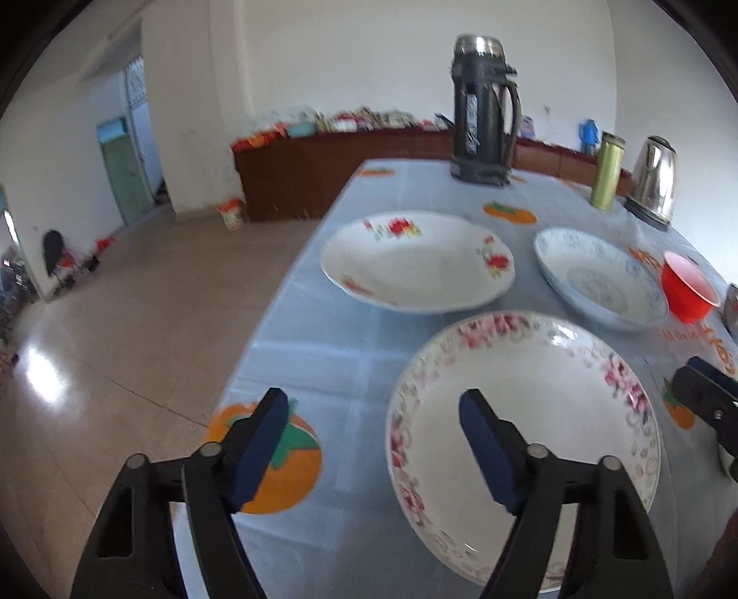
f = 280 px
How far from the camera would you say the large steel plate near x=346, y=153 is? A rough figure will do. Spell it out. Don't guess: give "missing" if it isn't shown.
missing

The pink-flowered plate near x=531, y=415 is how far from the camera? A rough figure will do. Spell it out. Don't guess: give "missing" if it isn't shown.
one hundred forty-nine millimetres

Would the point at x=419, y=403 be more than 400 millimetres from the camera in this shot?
no

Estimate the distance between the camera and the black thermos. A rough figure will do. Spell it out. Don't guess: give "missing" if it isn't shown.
three hundred ninety-three millimetres

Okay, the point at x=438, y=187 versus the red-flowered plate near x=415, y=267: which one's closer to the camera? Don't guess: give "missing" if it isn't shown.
the red-flowered plate near x=415, y=267

